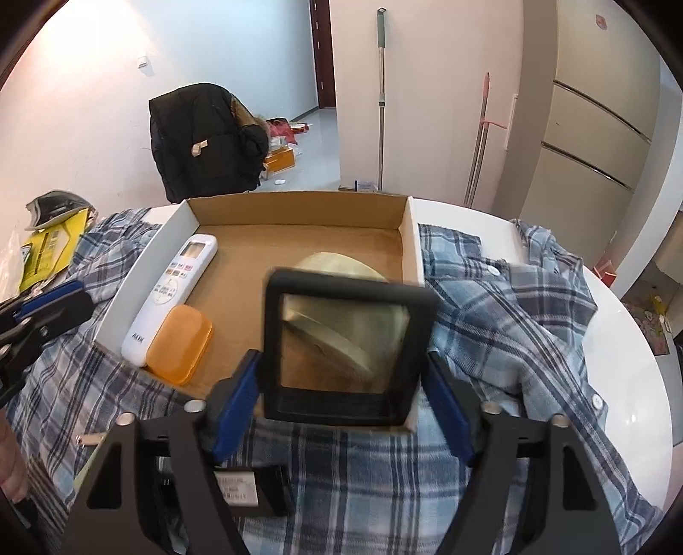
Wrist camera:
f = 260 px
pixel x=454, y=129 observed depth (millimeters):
1075
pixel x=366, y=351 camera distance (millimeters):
109
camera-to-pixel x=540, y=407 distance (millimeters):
111
